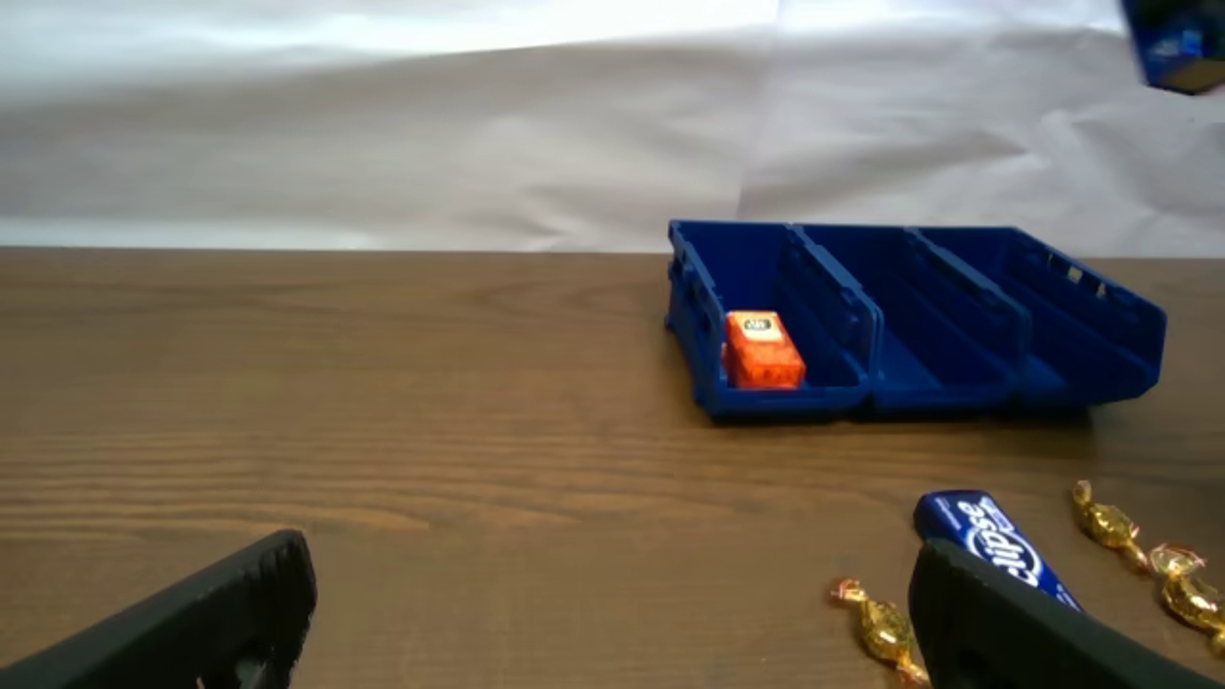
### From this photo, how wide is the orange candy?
1.8 inches

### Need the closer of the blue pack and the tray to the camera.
the blue pack

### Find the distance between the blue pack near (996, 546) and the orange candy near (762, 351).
6.4 inches

